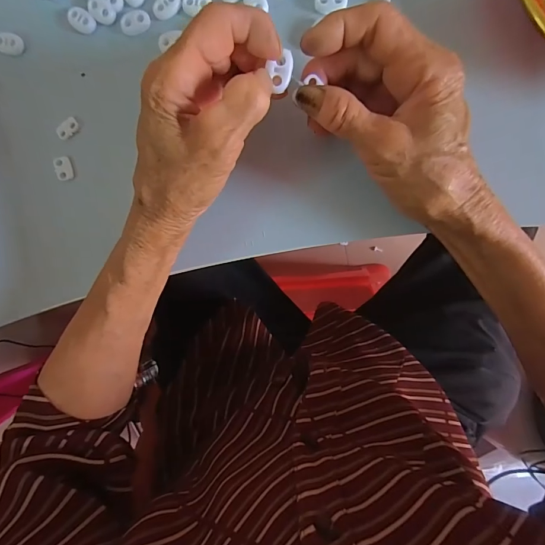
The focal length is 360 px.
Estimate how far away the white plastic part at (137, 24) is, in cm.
26.5
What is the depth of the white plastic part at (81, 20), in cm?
26.8
